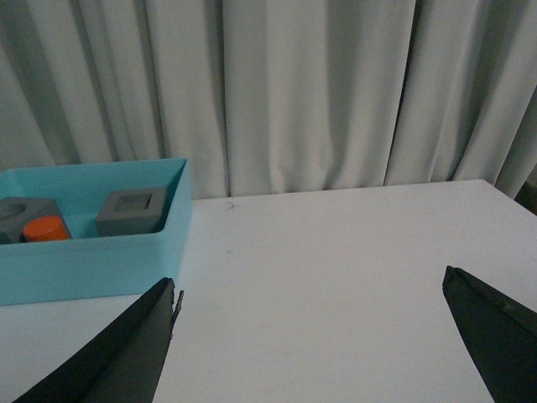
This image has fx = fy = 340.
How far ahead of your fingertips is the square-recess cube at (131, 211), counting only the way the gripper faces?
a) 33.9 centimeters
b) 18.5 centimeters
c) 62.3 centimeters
a
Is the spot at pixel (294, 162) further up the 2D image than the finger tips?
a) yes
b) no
a
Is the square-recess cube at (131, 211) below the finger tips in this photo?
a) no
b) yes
a
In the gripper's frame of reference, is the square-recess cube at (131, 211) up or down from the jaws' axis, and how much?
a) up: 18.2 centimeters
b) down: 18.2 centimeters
b
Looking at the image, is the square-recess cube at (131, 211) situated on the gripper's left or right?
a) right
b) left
b
